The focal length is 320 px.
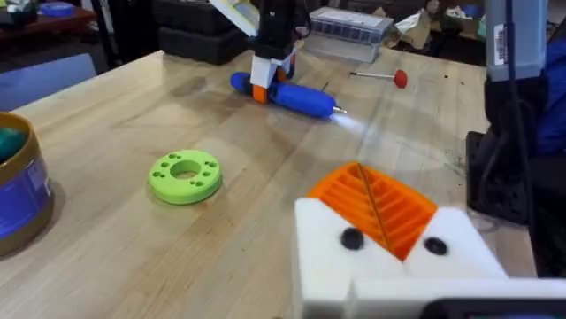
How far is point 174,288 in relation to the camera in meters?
0.300

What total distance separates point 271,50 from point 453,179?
0.333 metres

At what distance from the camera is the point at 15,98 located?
1.264 meters

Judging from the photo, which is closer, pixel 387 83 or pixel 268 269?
pixel 268 269

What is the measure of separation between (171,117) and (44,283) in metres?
0.310

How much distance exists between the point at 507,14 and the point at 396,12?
59.26 inches

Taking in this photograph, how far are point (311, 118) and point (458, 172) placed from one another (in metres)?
0.245

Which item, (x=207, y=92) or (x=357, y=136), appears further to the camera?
(x=207, y=92)

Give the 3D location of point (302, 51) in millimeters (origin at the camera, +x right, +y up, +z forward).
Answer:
(56, 288, 839)

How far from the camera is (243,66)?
732 mm

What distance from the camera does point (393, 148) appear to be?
1.672 feet

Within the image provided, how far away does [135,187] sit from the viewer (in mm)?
403

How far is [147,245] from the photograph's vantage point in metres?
0.337

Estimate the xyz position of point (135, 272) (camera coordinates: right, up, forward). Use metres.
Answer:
(-0.140, -0.106, 0.311)

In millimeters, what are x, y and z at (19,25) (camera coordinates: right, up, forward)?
(-935, 491, 1152)

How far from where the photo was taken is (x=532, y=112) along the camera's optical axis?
37.0cm

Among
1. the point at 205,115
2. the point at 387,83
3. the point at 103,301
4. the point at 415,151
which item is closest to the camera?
the point at 103,301

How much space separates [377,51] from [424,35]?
2.970 feet

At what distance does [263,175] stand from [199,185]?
90mm

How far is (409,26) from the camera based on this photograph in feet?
4.928

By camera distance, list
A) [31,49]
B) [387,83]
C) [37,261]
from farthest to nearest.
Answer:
[31,49] → [387,83] → [37,261]

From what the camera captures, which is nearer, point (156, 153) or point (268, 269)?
point (268, 269)

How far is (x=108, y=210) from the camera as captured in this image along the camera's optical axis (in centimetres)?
37.2
